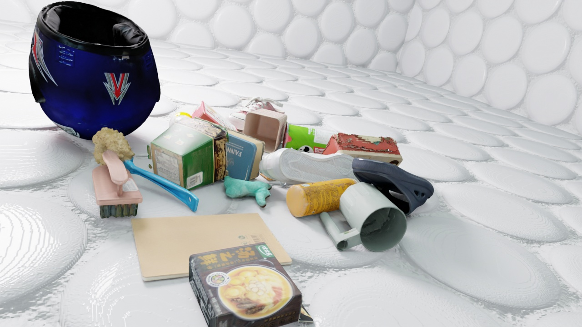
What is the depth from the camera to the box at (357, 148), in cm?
97.4
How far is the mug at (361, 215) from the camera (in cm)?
71.0
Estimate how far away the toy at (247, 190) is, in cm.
77.5
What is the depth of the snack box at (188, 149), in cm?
78.0
